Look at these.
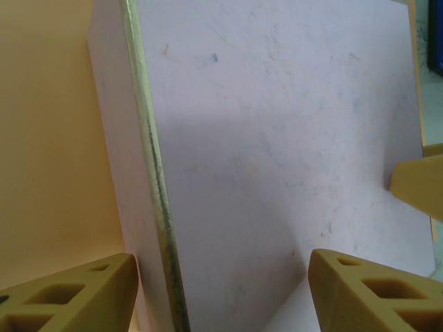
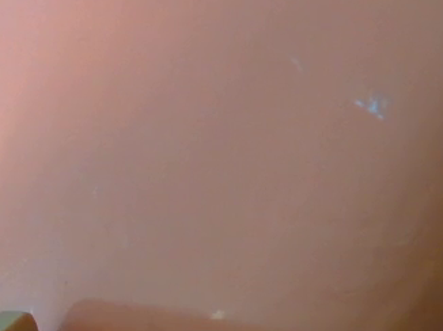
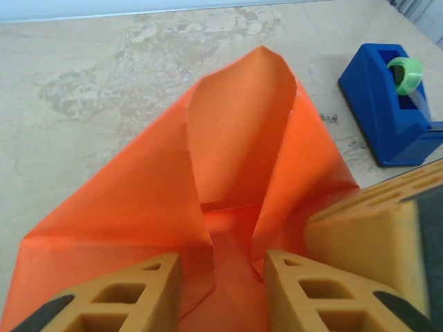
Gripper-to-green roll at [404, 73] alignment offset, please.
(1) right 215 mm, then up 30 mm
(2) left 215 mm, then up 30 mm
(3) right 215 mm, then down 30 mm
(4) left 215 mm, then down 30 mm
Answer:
(1)
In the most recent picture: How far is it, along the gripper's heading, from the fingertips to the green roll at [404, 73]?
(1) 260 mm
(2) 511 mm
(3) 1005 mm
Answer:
(1)
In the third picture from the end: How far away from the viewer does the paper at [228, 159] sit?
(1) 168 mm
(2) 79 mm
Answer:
(2)
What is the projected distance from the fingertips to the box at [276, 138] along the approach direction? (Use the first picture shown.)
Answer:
16 mm
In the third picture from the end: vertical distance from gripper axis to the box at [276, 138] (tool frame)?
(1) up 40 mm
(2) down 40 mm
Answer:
(1)
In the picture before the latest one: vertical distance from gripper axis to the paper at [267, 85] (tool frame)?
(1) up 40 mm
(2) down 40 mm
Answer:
(1)
